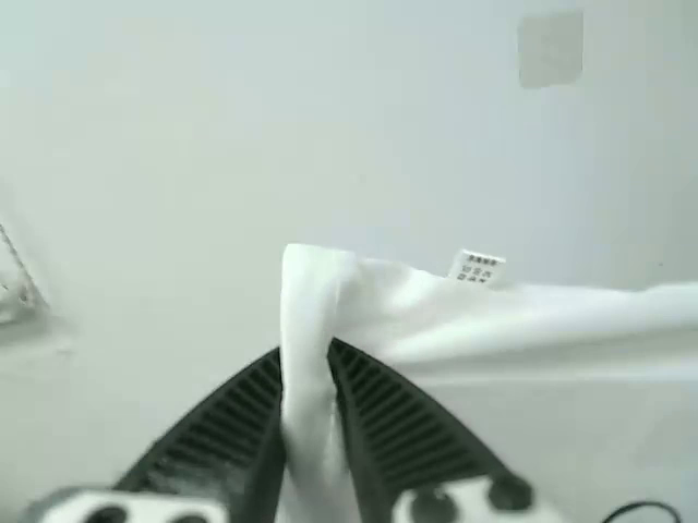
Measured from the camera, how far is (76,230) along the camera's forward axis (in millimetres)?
511

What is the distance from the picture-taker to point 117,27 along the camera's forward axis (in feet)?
1.529

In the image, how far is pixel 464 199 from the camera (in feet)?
1.589

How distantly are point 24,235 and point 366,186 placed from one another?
1.173ft

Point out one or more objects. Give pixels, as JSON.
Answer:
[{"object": "small label", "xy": [478, 268]}]

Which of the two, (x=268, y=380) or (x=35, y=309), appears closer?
(x=268, y=380)

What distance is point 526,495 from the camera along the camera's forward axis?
0.245 feet

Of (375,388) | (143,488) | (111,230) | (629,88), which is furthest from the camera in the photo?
(111,230)

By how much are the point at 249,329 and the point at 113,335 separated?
149mm

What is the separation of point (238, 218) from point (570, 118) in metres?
0.334

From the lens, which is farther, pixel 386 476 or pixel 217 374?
pixel 217 374

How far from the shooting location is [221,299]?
0.531m

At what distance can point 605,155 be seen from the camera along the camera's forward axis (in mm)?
463

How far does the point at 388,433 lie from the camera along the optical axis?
9.8 centimetres

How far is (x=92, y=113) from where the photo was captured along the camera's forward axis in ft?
1.589

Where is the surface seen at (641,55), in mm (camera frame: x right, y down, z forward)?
(260, -184, 436)

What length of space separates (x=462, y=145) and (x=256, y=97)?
204mm

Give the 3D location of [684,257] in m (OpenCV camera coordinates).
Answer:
(0.330, -0.006, 0.483)
